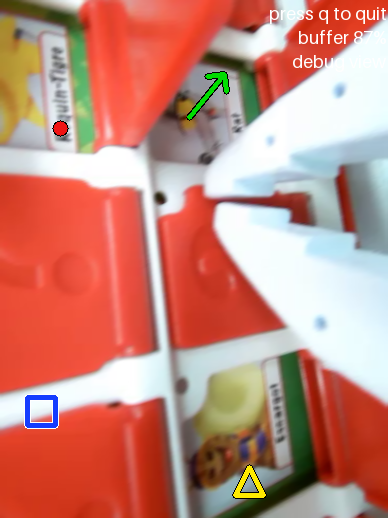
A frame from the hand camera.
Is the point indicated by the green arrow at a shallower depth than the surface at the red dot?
No
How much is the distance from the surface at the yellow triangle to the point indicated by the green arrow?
About 0.086 m
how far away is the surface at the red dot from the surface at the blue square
About 0.044 m
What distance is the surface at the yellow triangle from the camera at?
About 0.074 m
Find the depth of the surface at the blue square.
About 0.048 m
